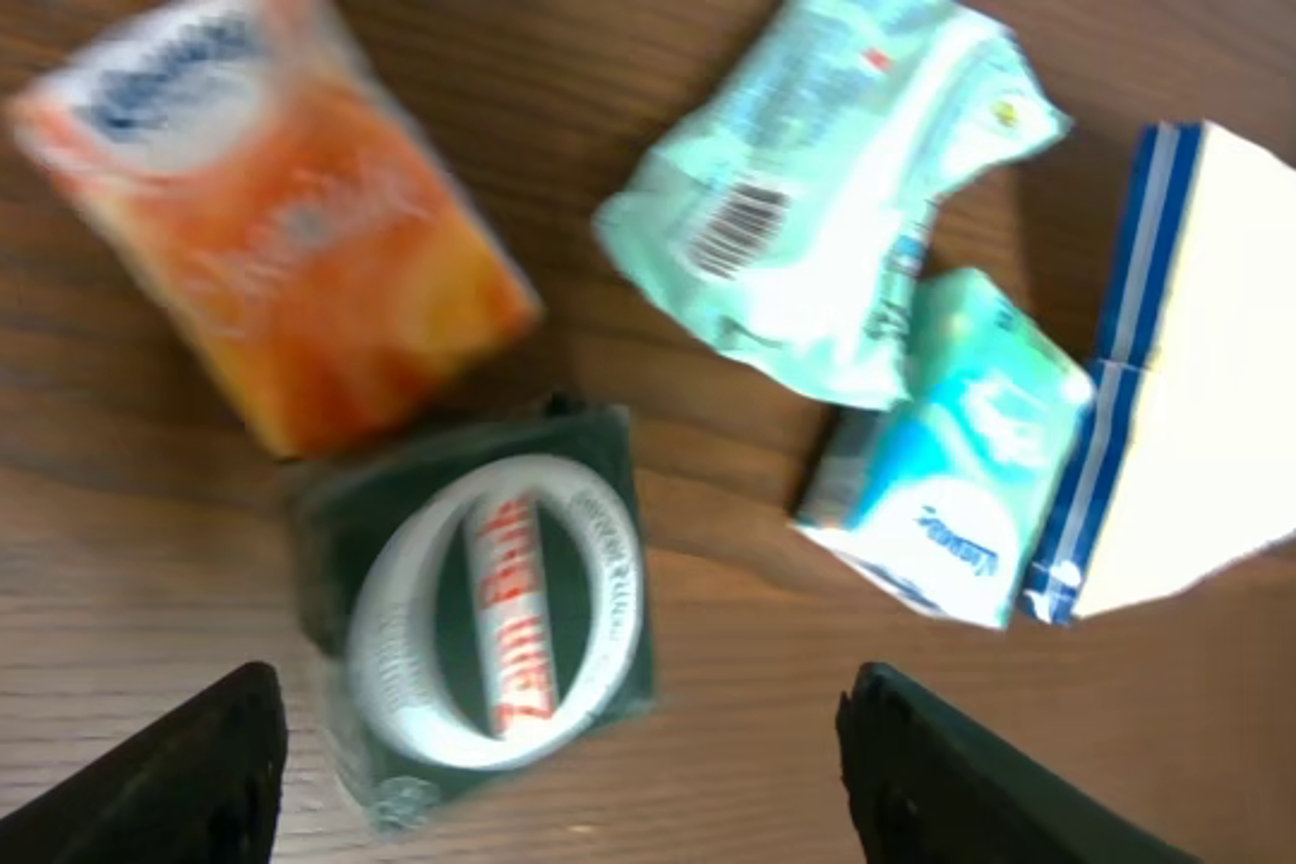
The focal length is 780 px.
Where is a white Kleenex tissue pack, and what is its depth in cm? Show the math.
Location: (1189, 488)
Opposite edges: (1160, 595), (1274, 159)
Span in the image = sqrt((1274 - 1160)**2 + (595 - 159)**2) = 451 px
Actual span ~ 11.3 cm
Distance from the camera = focal length * actual span / span in the image = 780 * 11.3 / 451 = 19.5 cm
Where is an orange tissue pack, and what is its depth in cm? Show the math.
Location: (219, 133)
Opposite edges: (154, 299), (403, 115)
Span in the image = sqrt((403 - 154)**2 + (299 - 115)**2) = 310 px
Actual span ~ 5.0 cm
Distance from the camera = focal length * actual span / span in the image = 780 * 5.0 / 310 = 12.6 cm
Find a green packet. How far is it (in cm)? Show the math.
Location: (469, 541)
Opposite edges: (447, 433), (515, 772)
Span in the image = sqrt((515 - 447)**2 + (772 - 433)**2) = 346 px
Actual span ~ 6.3 cm
Distance from the camera = focal length * actual span / span in the image = 780 * 6.3 / 346 = 14.2 cm
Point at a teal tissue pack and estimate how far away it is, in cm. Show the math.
Location: (927, 500)
Opposite edges: (892, 590), (1014, 311)
Span in the image = sqrt((1014 - 892)**2 + (590 - 311)**2) = 305 px
Actual span ~ 7.4 cm
Distance from the camera = focal length * actual span / span in the image = 780 * 7.4 / 305 = 18.9 cm
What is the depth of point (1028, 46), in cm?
23.1
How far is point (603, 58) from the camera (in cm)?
17.9
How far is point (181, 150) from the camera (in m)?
0.118
